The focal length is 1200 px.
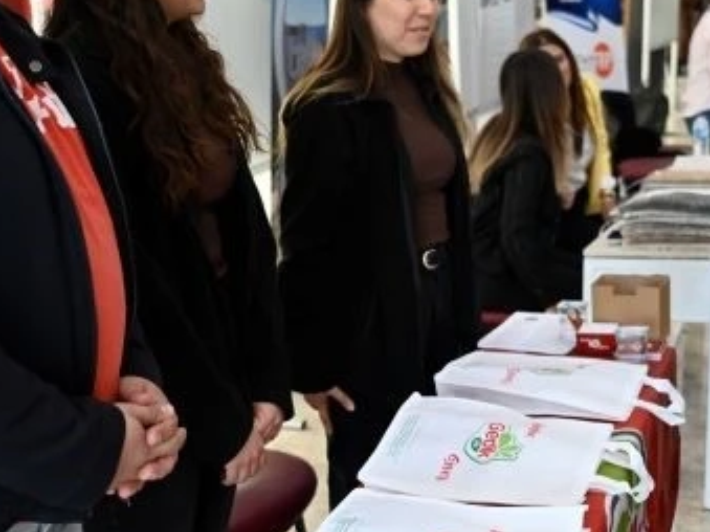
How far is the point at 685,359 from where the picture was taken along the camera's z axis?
4540mm

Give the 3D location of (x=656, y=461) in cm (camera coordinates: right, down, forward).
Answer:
(50, 32, 194)

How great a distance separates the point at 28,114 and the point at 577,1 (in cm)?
482

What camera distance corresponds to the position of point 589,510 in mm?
1529

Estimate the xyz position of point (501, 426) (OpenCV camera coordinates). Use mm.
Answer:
(219, 239, 1771)

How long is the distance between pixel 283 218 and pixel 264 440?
562 mm

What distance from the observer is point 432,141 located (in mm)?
2388

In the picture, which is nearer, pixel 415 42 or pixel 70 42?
pixel 70 42

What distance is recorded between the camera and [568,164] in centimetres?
358

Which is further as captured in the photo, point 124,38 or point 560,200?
point 560,200

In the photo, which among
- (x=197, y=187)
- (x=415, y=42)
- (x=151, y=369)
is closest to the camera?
(x=151, y=369)

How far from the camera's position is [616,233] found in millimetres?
3442

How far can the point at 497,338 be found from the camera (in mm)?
2274

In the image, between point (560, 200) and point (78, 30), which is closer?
point (78, 30)

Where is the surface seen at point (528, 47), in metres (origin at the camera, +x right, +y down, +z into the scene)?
(0.54, -0.68, 3.70)

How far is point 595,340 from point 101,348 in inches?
44.9

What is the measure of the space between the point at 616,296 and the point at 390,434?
2.73 ft

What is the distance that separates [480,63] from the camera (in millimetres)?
4893

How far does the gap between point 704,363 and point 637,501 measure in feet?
9.67

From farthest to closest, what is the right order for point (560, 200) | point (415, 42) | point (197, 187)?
point (560, 200) > point (415, 42) > point (197, 187)

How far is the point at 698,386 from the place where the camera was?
424cm

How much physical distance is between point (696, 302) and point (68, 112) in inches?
88.9

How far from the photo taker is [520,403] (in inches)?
76.0
